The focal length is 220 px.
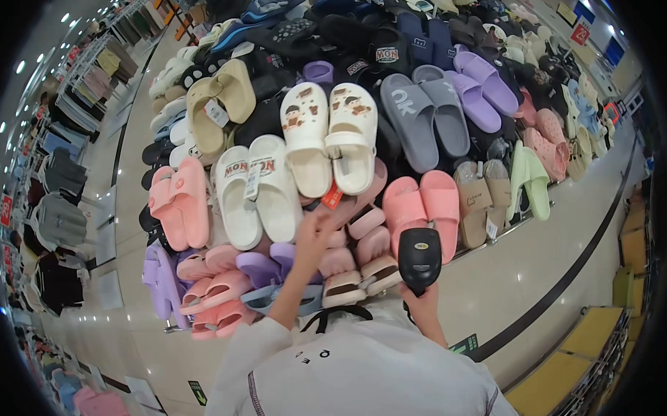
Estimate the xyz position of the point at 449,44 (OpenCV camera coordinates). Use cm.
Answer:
(39.0, -54.1, 51.5)

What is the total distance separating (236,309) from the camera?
484 mm

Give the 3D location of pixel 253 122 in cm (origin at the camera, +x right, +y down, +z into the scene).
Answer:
(-23.3, -25.2, 59.4)

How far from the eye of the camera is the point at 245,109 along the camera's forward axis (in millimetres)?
475

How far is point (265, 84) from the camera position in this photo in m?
0.502

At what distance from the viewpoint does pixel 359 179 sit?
488mm

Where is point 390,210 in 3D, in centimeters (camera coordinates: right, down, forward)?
(14.1, 0.8, 54.6)

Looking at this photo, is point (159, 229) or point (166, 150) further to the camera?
point (166, 150)

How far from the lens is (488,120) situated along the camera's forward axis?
0.488 m

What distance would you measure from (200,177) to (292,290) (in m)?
0.378

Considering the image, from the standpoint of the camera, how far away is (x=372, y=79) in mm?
584

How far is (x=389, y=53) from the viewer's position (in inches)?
19.74

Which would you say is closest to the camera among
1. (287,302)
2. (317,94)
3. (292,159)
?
(287,302)

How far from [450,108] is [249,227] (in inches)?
24.81

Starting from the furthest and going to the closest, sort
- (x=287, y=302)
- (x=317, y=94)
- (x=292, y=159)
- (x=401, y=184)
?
(x=401, y=184), (x=292, y=159), (x=317, y=94), (x=287, y=302)

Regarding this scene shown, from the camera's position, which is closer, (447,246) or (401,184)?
(447,246)

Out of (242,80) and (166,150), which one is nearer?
(242,80)

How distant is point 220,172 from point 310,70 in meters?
0.421

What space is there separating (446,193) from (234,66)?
0.647m

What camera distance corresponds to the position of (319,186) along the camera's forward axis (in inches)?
20.19

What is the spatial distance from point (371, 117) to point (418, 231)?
0.874 ft

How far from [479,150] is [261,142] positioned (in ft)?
2.001

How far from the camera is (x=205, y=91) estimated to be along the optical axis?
1.562 feet
